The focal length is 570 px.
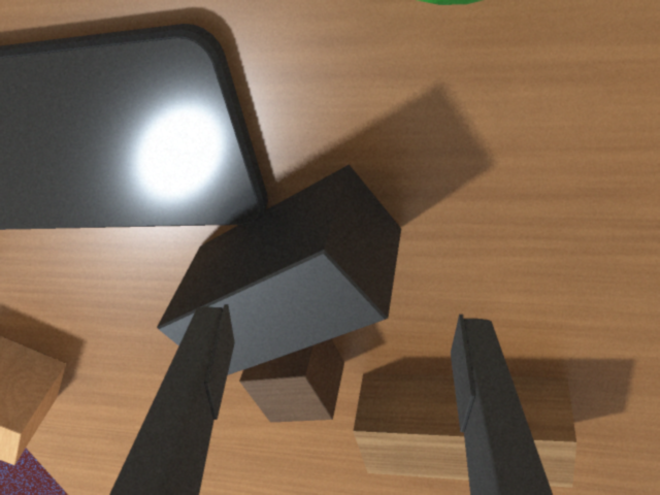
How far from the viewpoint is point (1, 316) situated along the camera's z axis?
0.32 m

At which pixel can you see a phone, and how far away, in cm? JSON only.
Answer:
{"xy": [124, 133], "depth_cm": 20.5}

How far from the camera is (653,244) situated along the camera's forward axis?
8.03 inches

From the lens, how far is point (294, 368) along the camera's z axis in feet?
0.81

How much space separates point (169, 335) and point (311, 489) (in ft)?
0.72

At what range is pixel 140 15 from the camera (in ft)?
0.60

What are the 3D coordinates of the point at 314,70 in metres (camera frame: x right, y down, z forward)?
(-0.005, -0.057, 0.184)

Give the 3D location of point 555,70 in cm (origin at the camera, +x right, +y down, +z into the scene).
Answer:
(6.7, -5.3, 16.9)

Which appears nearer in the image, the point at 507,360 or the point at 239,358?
the point at 239,358

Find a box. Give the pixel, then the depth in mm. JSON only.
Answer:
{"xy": [295, 272], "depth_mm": 179}

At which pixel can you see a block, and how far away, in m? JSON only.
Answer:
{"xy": [297, 384], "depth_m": 0.246}

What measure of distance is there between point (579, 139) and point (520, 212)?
3.4cm

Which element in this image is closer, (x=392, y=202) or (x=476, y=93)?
(x=476, y=93)

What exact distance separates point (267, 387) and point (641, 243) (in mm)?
160

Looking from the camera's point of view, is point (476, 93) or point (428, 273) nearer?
point (476, 93)

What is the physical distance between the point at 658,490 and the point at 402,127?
0.26 m

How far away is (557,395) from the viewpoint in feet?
0.84

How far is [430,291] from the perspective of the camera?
240 millimetres

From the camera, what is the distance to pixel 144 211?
0.751ft

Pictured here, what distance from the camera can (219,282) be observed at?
0.673 feet

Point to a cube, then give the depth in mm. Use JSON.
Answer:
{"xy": [24, 395], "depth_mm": 314}
